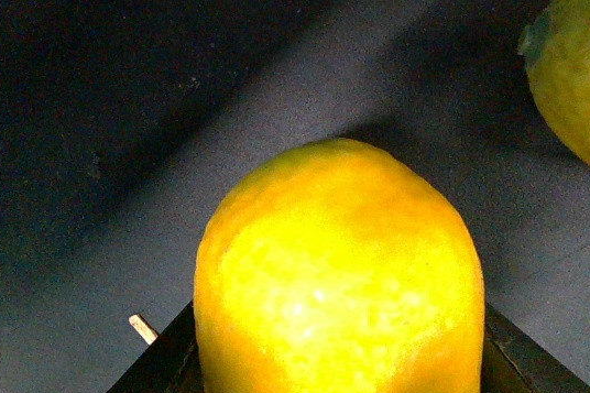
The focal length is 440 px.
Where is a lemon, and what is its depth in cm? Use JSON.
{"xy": [335, 305], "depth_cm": 6.0}
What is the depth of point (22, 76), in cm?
11.8
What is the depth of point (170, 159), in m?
0.115
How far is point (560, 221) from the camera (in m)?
0.104
